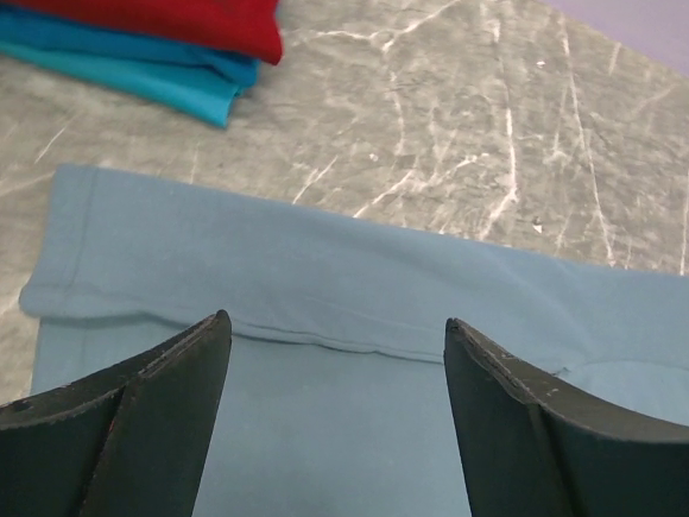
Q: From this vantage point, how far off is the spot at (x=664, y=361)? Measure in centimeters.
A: 45.6
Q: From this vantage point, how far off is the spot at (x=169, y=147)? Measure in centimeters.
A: 33.9
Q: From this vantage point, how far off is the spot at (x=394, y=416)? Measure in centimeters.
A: 34.2
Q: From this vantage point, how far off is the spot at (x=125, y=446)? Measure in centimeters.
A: 8.3
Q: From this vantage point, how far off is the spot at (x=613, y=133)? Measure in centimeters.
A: 52.3
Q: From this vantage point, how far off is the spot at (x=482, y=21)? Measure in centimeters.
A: 49.3
